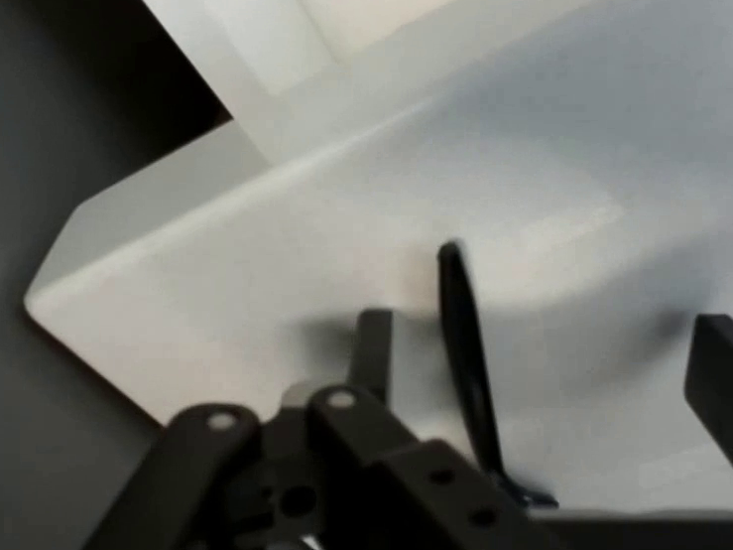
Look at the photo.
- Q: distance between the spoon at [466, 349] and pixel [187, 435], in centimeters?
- 7.3 cm.
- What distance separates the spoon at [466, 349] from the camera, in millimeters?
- 164 mm.
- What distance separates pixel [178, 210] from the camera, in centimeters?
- 15.2 cm.
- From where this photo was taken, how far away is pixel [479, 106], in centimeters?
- 13.0 cm.
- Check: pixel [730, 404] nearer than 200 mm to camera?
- Yes.
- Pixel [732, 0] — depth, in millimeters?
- 118 mm.
